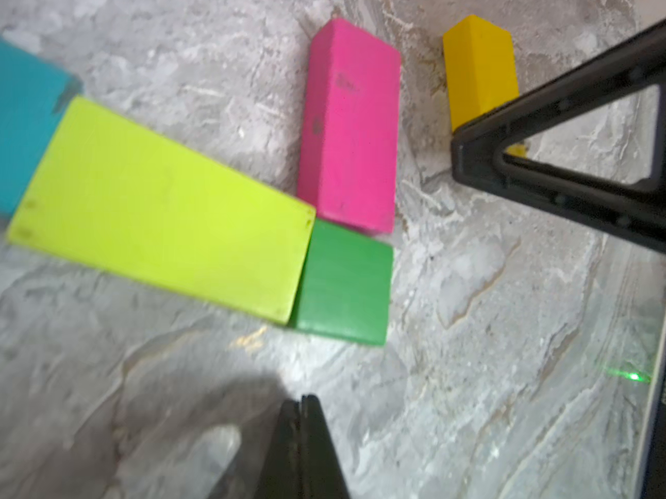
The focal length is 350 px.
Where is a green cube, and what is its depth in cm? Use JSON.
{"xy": [344, 283], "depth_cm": 9.5}
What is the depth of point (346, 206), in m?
0.098
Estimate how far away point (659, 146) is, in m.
0.094
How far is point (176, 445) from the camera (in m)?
0.083
